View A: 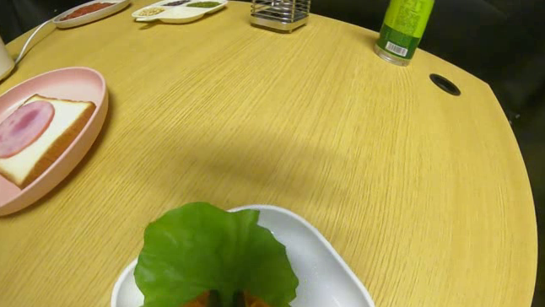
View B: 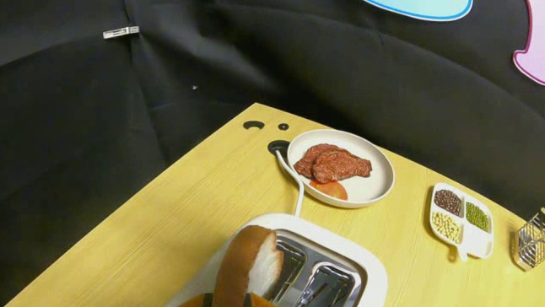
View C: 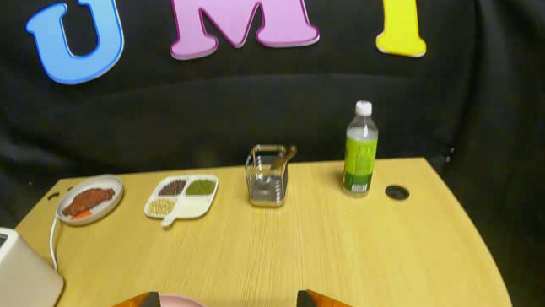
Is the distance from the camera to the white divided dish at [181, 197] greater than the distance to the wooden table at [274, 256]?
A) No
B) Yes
B
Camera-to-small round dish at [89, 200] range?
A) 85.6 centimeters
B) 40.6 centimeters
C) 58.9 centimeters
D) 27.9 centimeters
C
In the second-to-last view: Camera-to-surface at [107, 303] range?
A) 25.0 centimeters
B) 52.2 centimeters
A
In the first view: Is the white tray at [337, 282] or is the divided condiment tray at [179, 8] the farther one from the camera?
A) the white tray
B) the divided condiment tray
B
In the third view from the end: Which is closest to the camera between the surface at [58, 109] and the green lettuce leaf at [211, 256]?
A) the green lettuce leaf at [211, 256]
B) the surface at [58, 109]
A
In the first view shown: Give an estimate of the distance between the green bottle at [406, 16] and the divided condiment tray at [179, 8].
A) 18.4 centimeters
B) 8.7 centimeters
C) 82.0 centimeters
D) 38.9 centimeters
D
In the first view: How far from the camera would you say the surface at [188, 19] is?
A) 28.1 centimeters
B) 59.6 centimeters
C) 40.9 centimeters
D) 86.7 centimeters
C
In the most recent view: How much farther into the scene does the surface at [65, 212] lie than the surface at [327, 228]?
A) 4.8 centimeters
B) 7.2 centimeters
B
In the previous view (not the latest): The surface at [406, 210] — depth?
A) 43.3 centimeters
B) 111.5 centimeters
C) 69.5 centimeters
A
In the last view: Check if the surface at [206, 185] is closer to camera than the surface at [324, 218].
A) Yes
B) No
B
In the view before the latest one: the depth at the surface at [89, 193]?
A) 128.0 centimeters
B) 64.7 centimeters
B
